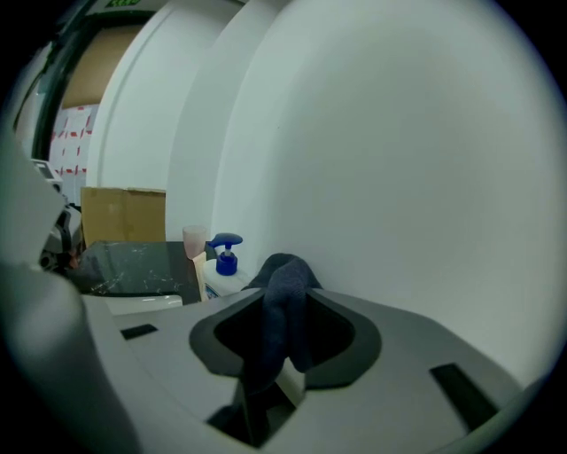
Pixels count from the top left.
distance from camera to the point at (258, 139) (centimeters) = 23.8
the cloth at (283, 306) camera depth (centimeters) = 9.0
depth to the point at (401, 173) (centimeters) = 7.0
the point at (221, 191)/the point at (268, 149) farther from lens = point at (221, 191)
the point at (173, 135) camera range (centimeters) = 36.8
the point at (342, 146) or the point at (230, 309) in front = point at (230, 309)
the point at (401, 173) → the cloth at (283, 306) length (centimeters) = 12.6
